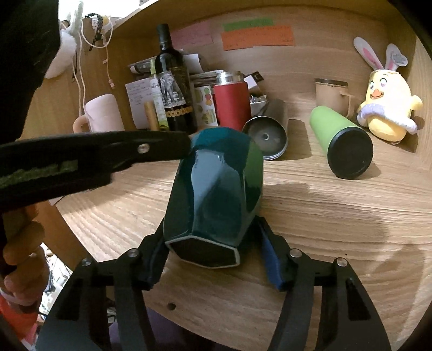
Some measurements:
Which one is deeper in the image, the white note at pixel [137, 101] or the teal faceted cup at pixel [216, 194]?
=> white note
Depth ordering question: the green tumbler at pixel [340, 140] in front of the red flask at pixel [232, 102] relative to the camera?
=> Yes.
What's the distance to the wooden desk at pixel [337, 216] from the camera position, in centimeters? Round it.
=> 12
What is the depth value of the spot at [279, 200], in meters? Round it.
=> 0.15
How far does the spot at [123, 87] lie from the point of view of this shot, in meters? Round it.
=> 0.39
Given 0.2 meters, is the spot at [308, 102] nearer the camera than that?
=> No.
